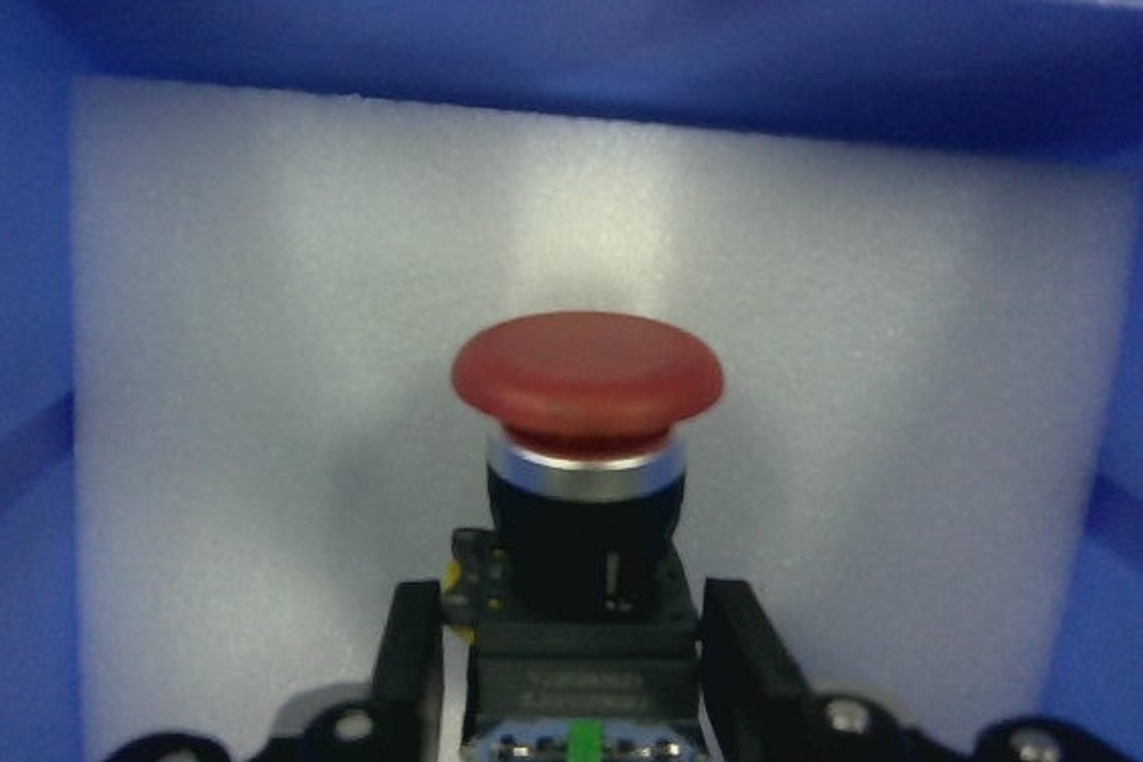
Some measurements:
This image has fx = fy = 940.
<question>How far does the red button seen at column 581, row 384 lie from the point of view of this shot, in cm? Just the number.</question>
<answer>12.3</answer>
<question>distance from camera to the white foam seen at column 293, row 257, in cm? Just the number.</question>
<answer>15.6</answer>
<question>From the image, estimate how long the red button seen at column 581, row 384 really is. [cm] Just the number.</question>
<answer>3.7</answer>
